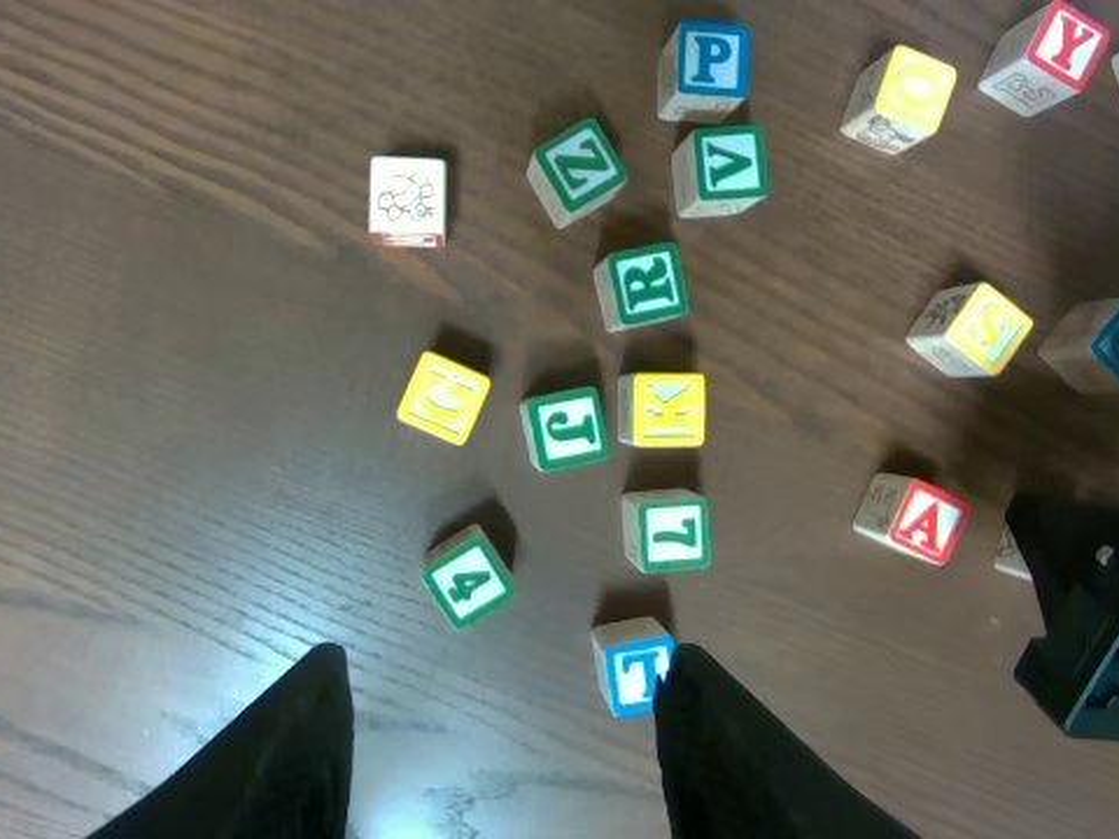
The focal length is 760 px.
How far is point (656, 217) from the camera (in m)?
0.340
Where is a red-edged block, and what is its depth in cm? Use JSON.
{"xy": [910, 513], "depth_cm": 32.2}
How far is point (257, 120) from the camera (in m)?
0.327
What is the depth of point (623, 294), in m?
0.310
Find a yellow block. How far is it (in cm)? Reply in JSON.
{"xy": [439, 404], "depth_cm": 30.6}
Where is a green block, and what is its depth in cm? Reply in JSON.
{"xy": [565, 422], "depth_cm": 31.0}
